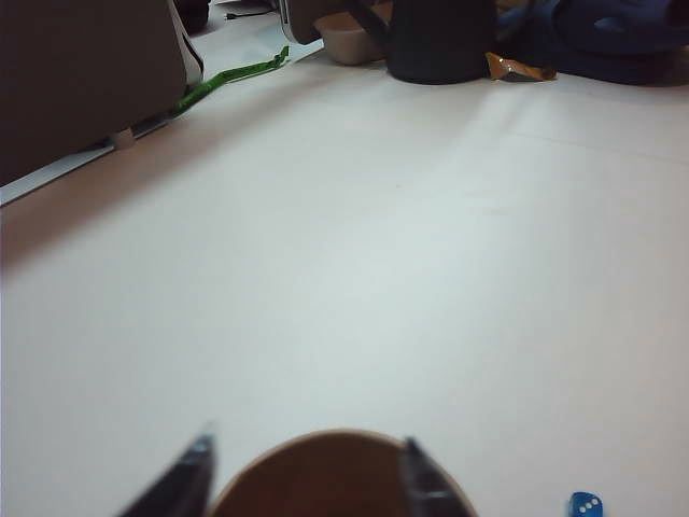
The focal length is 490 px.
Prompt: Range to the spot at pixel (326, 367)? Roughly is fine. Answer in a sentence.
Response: The camera is separated from the spot at pixel (326, 367) by 29 cm.

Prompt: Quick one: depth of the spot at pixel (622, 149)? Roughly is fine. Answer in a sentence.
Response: The picture puts the spot at pixel (622, 149) at a depth of 46 cm.

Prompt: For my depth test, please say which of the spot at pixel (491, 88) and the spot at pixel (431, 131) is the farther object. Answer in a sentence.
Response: Of the spot at pixel (491, 88) and the spot at pixel (431, 131), the camera is farther from the spot at pixel (491, 88).

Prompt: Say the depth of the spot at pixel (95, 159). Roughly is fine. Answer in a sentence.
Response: The distance from the camera to the spot at pixel (95, 159) is 53 cm.

